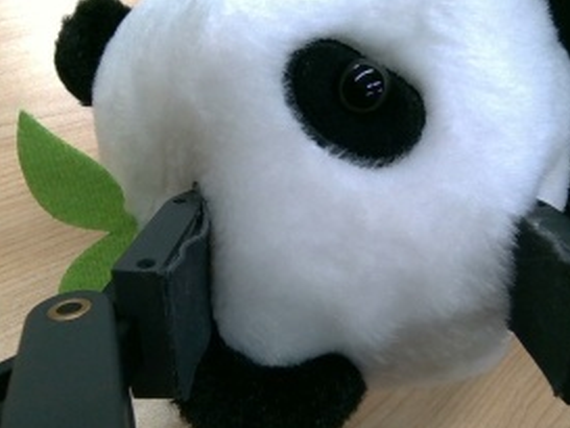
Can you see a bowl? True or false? false
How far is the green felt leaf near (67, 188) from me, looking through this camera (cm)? 12.7 cm
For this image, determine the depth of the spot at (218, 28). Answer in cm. 7.4 cm
